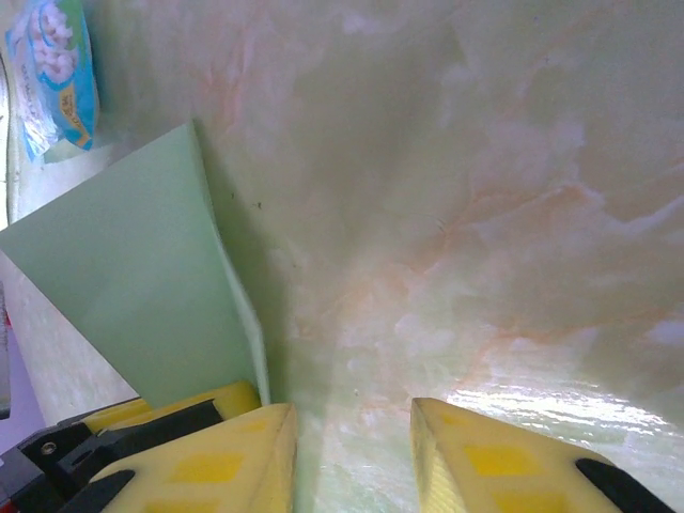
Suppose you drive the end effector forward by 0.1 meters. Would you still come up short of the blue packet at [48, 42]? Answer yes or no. Yes
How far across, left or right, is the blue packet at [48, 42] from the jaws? Around 15.6 centimeters to the left.
